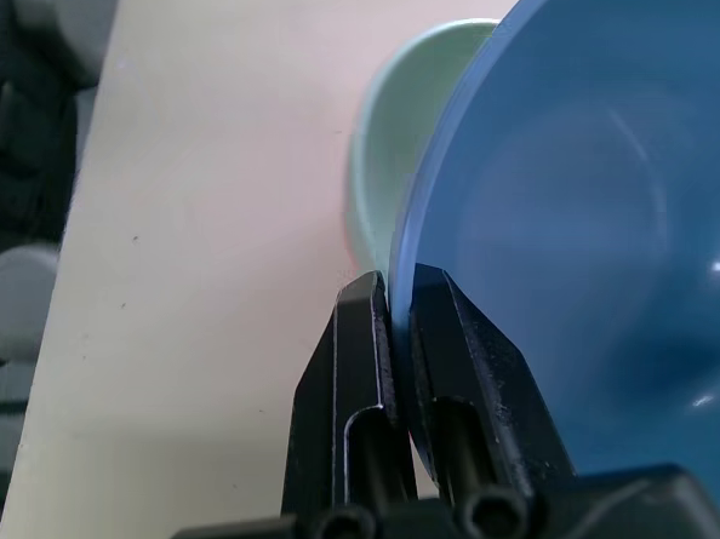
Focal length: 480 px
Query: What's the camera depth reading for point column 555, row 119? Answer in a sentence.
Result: That's 0.122 m.
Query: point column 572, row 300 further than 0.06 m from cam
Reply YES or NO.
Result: YES
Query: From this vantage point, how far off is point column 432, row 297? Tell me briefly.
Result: Looks like 0.078 m.
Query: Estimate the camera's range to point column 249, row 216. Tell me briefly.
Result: 0.213 m.
